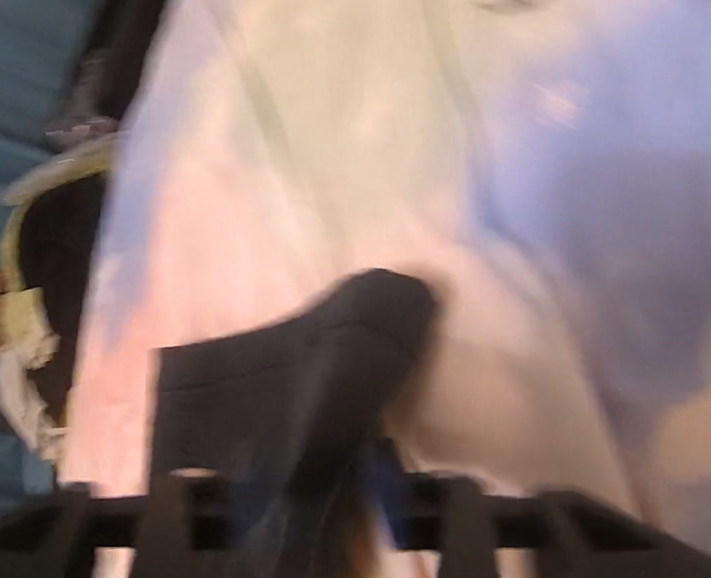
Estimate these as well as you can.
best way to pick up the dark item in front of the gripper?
Pinch a raised fold and lift slowly.
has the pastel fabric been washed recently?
Can't tell from the photo when, or if, it was last washed.
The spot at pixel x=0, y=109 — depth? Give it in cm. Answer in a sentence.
It's 117.3 cm away.
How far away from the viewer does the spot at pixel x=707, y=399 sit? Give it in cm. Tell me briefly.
Looks like 11.9 cm.
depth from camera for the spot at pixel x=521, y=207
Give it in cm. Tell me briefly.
Somewhere near 18.0 cm.
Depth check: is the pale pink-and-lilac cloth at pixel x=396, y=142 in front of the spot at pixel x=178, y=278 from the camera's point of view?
yes
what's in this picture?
A blurry close-up from a gripper camera of a dark folded piece of fabric on a pastel pink, cream and blue cloth, with the dark gripper jaws along the bottom edge.
